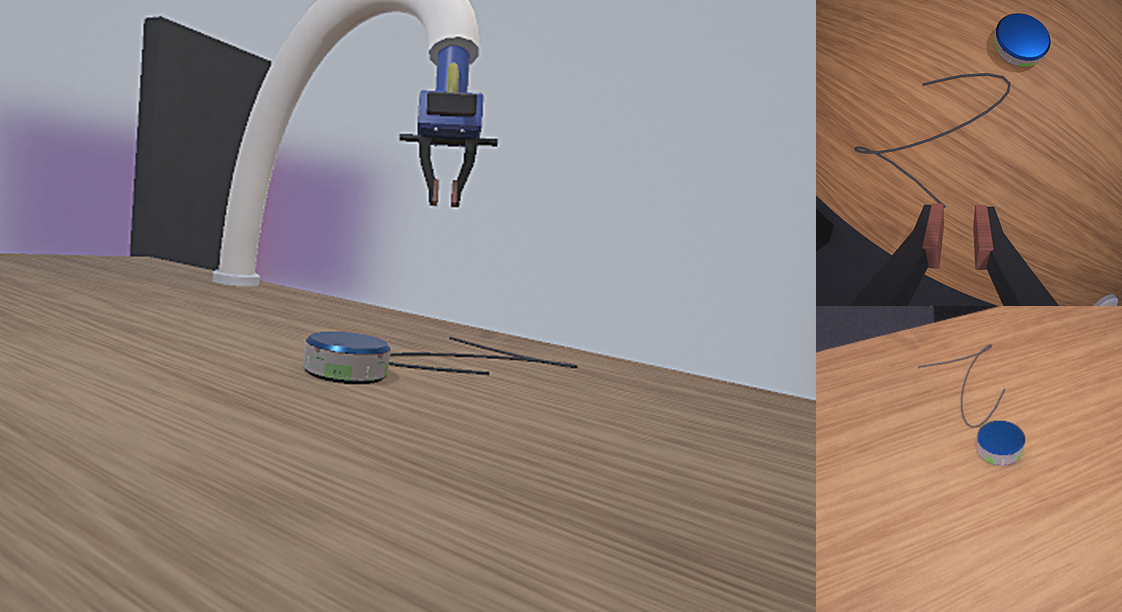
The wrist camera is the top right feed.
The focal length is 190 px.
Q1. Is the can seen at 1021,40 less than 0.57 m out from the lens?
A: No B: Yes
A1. B

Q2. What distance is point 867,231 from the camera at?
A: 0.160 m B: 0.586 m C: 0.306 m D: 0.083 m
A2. C

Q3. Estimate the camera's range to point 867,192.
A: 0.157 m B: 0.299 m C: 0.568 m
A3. B

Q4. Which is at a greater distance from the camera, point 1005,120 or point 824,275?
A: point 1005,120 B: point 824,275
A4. B

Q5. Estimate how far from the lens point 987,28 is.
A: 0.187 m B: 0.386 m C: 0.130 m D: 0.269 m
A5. D

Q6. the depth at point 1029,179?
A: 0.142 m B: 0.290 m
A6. B

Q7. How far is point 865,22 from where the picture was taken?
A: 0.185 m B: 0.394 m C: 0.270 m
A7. C

